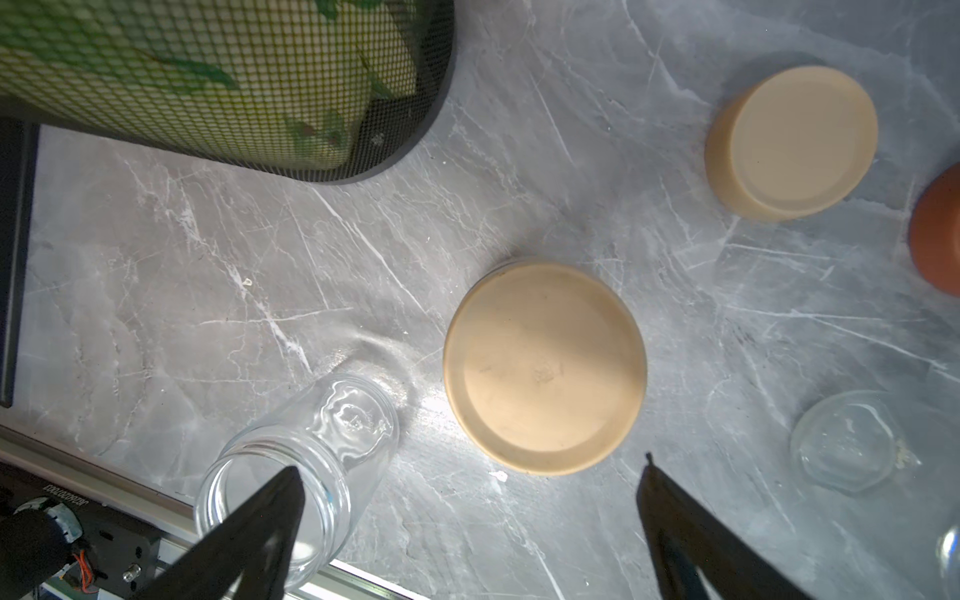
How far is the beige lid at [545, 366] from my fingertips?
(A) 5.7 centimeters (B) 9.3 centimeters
A

